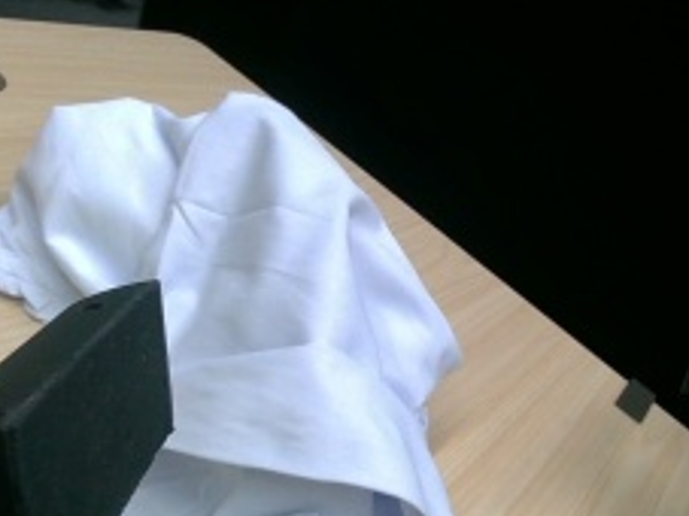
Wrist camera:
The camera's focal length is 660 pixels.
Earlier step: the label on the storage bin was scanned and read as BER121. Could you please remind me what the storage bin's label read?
The storage bin's label read BER121.
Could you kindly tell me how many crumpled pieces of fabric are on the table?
Just one
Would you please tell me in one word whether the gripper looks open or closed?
Open
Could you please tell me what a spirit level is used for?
A spirit level is used to check whether a surface is perfectly horizontal or vertical.
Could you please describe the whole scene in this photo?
A crumpled, pale fabric item lies on a light wood-grain surface. A dark, blocky part juts in from the lower left, and the area beyond the edge of the surface is almost entirely black.
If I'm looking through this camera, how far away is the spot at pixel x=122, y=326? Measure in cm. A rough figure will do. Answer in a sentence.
The z-distance from the camera to the spot at pixel x=122, y=326 is 8 centimeters.
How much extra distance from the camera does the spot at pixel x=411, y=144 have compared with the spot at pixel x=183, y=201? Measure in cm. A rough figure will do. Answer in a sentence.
The extra depth of the spot at pixel x=411, y=144 over the spot at pixel x=183, y=201 is 106 centimeters.
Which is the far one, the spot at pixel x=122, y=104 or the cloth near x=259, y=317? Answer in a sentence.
Between the spot at pixel x=122, y=104 and the cloth near x=259, y=317, the greater distance from the camera belongs to the spot at pixel x=122, y=104.
